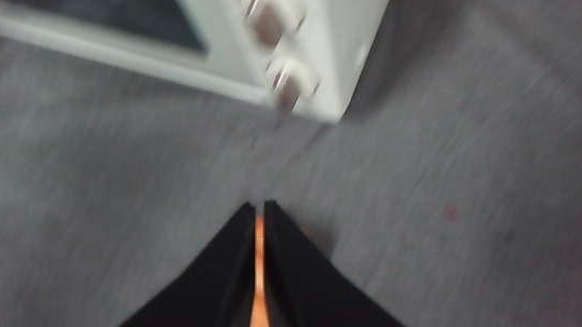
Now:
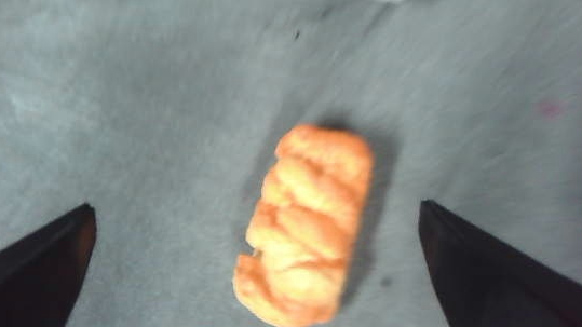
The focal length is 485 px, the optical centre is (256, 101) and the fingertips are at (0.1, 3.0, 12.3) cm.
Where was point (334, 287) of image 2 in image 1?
out of view
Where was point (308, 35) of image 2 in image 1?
[262, 142]
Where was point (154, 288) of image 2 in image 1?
out of view
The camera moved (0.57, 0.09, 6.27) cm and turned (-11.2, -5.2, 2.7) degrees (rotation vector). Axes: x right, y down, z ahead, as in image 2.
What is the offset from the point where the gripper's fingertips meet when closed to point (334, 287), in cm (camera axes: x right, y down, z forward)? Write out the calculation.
In image 1: out of view, so can't triangulate
Depth ≈ 24.8 cm
Right of the camera = (x − centre x) × depth ÷ focal length = (334 − 256) × 24.8 ÷ 485 = 4.0 cm
Down from the camera = (y − centre y) × depth ÷ focal length = (287 − 101) × 24.8 ÷ 485 = 9.5 cm
Offset = (right, down, depth) − fingertips = (4.0, 9.5, 24.8) − (0.1, 3.0, 12.3) = (3.9, 6.5, 12.5) cm
Between the fingers? no
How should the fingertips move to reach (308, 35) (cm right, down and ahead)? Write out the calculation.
In image 1: (262, 142)
Lens distortion: small, but the point shifts too little to triangulate reliably
Depth ≈ 33.4 cm
Right of the camera = (x − centre x) × depth ÷ focal length = (308 − 256) × 33.4 ÷ 485 = 3.6 cm
Down from the camera = (y − centre y) × depth ÷ focal length = (35 − 101) × 33.4 ÷ 485 = -4.5 cm
Offset = (right, down, depth) − fingertips = (3.6, -4.5, 33.4) − (0.1, 3.0, 12.3) = (3.5, -7.5, 21.1) cm
Between the fingers? no
